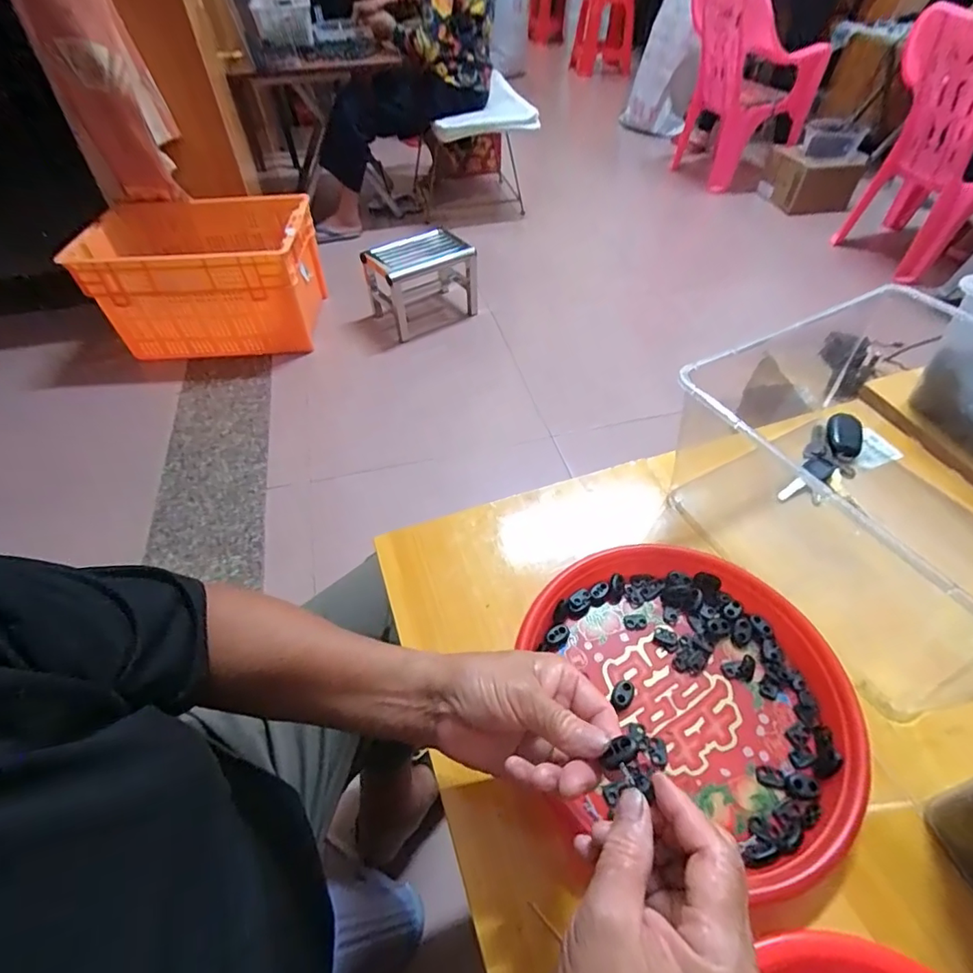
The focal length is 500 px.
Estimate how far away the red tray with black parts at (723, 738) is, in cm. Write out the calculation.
Edge pixels: (566, 567), (839, 864)
Real size ≈ 29.3 cm
Size in the image = √((839 − 566)² + (864 − 567)²) = 403 px
Depth = focal length × real size ÷ size in the image = 500 × 29.3 ÷ 403 = 36.4 cm
